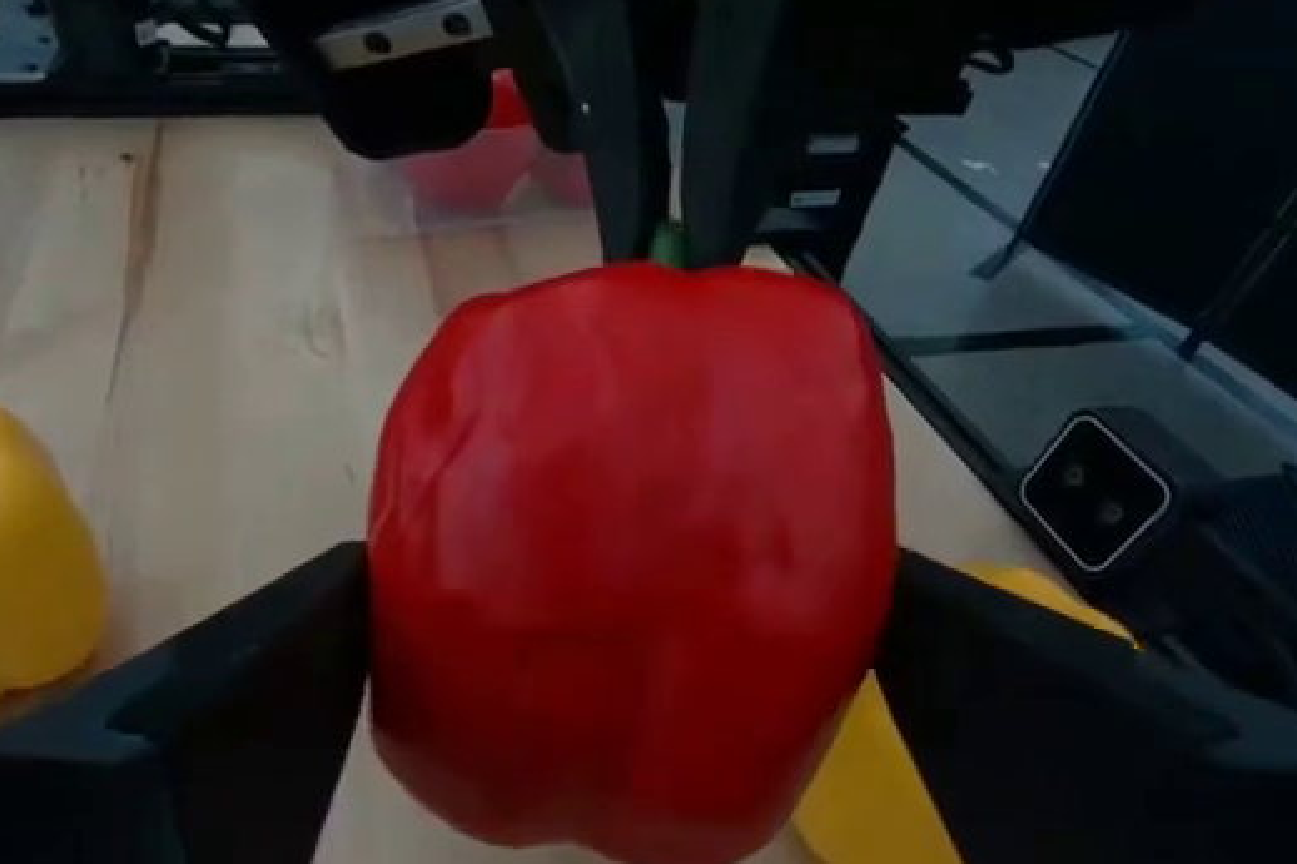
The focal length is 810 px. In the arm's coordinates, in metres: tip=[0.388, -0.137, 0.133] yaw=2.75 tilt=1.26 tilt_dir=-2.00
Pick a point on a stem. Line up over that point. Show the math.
Stem: pixel (672, 244)
Going straight down, the gripper lands at: (633, 587)
Gap right in the picture ≈ 0.006 m
Gap up in the picture ≈ 0.049 m
Picture right, in the arm's axes = (cos(yaw), sin(yaw)) = (cos(2.75), sin(2.75)) = (-0.924, 0.382)
Picture up, in the arm's axes = (-sin(yaw), cos(yaw)) = (-0.382, -0.924)
Move = gap right × picture right + gap up × picture up = 0.006 × (-0.924, 0.382) + 0.049 × (-0.382, -0.924) = (-0.024, -0.043) m
Goal = tip + move = (0.388, -0.137) + (-0.024, -0.043) = (0.364, -0.180) m
Length of the move = √((-0.024)² + (-0.043)²) = 0.049 m
Lined up before the move (within 0.02 m)? 0.049 ≥ 0.02, so no
